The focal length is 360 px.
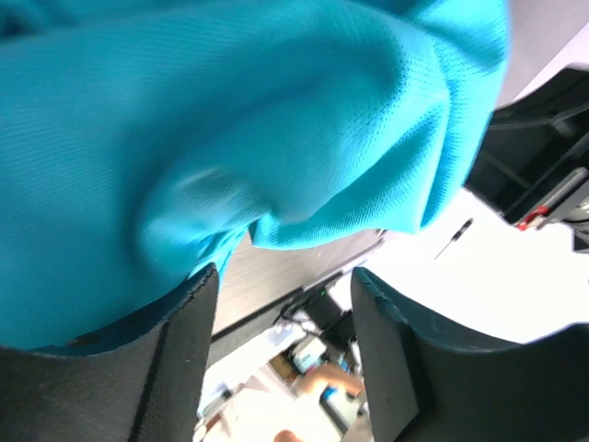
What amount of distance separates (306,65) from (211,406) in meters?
1.02

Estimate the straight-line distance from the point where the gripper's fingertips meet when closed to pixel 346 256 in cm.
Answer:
55.6

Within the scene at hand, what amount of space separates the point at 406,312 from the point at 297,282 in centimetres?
47.4

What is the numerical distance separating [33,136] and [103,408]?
61 millimetres

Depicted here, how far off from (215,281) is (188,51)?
3.48 inches

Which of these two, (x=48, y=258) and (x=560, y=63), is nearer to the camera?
(x=48, y=258)

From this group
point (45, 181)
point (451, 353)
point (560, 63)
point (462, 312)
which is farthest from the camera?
point (462, 312)

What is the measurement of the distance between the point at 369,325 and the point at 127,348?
0.08 m

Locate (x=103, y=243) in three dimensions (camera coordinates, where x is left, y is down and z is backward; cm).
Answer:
(5.6, 0.6, -10.5)

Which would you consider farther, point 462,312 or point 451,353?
point 462,312

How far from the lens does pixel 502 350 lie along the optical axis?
0.155ft

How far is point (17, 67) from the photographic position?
7.3cm

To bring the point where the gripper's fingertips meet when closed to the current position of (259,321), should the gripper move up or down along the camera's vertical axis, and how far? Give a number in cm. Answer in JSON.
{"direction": "down", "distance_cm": 13.9}

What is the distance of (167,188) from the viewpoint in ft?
0.34

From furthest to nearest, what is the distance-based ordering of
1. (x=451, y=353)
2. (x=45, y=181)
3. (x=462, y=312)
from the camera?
1. (x=462, y=312)
2. (x=45, y=181)
3. (x=451, y=353)

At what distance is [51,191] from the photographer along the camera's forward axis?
8.8 cm

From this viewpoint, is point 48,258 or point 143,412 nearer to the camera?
point 143,412

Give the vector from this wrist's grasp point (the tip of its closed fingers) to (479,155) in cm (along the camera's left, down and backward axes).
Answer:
(-12.2, -6.2, -8.2)

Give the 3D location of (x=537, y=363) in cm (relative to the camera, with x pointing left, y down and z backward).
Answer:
(-3.0, 1.8, -4.5)

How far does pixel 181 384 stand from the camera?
0.326 ft

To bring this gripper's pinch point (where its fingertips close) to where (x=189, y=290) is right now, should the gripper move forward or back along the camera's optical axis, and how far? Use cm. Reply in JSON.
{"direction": "back", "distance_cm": 3.7}

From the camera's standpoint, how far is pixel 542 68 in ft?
1.97

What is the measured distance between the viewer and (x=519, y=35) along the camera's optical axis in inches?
14.59

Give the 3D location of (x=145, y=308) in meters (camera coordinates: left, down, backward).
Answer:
(0.040, 0.023, -0.097)

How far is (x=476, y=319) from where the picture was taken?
838 millimetres

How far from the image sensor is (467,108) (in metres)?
0.13

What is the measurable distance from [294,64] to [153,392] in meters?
0.09
